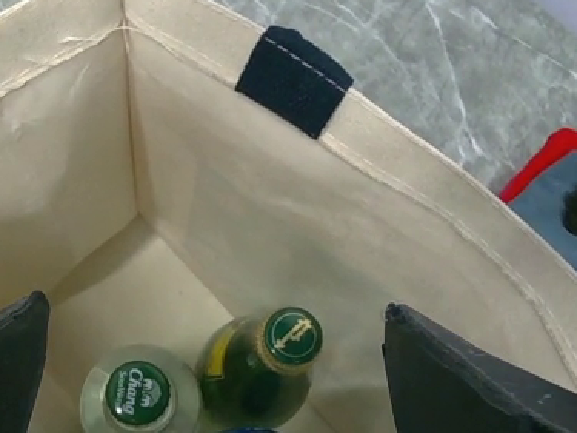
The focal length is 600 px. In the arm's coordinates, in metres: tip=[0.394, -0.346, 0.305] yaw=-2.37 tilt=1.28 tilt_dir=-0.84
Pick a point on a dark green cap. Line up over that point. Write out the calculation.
Dark green cap: at (139, 389)
Spot straight below the gripper: (184, 401)
Gap right in the picture ≈ -0.020 m
Gap up in the picture ≈ -0.001 m
Picture right, in the arm's axes = (cos(yaw), sin(yaw)) = (cos(-2.37), sin(-2.37)) = (-0.717, -0.697)
Picture up, in the arm's axes = (-sin(yaw), cos(yaw)) = (0.697, -0.717)
Move = gap right × picture right + gap up × picture up = -0.020 × (-0.717, -0.697) + (-0.001) × (0.697, -0.717) = (0.014, 0.015) m
Goal = tip + move = (0.394, -0.346) + (0.014, 0.015) = (0.408, -0.331) m
Length of the move = √(0.014² + 0.015²) = 0.021 m
Lined up already (within 0.02 m)? 0.021 ≥ 0.02, so no
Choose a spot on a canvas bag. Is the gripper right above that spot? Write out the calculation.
Canvas bag: at (77, 153)
Spot straight below the gripper: (184, 401)
Gap right in the picture ≈ -0.057 m
Gap up in the picture ≈ 0.104 m
Picture right, in the arm's axes = (cos(yaw), sin(yaw)) = (cos(-2.37), sin(-2.37)) = (-0.717, -0.697)
Picture up, in the arm's axes = (-sin(yaw), cos(yaw)) = (0.697, -0.717)
Move = gap right × picture right + gap up × picture up = -0.057 × (-0.717, -0.697) + 0.104 × (0.697, -0.717) = (0.113, -0.035) m
Goal = tip + move = (0.394, -0.346) + (0.113, -0.035) = (0.507, -0.381) m
Length of the move = √(0.113² + (-0.035)²) = 0.118 m
Lined up (within 0.02 m)? 0.118 ≥ 0.02, so no
